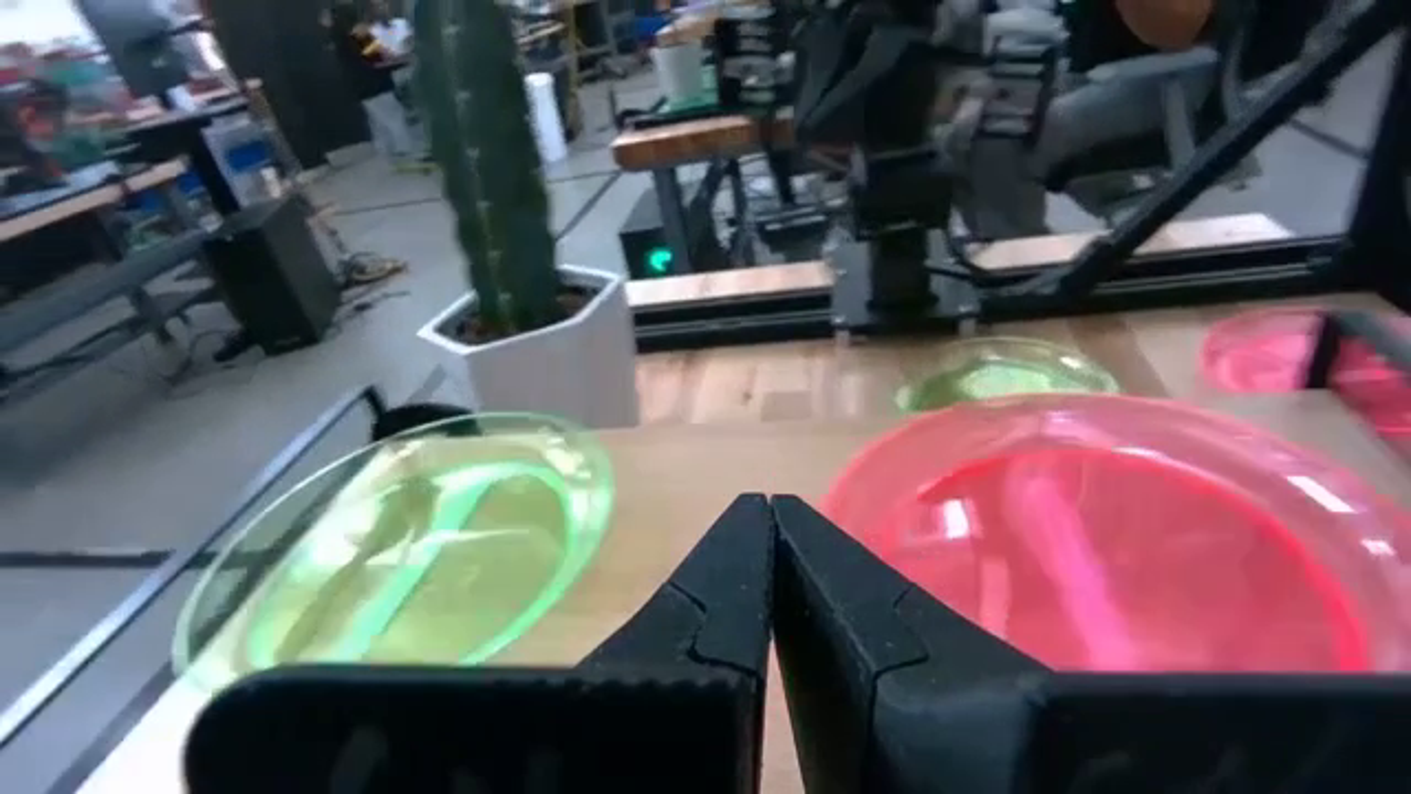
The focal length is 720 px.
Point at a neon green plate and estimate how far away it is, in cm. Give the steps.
Position in the image: (424, 548)
Opposite edges: (214, 563), (605, 527)
Span in the image = √((605 - 214)² + (563 - 527)²) = 393 px
Physical span ≈ 15.1 cm
Distance from the camera = focal length · physical span / span in the image = 720 · 15.1 / 393 = 27.7 cm
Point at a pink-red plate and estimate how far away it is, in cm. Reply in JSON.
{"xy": [1143, 539], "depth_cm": 22.9}
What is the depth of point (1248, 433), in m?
0.226
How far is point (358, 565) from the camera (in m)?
0.287
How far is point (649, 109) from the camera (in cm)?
187.6
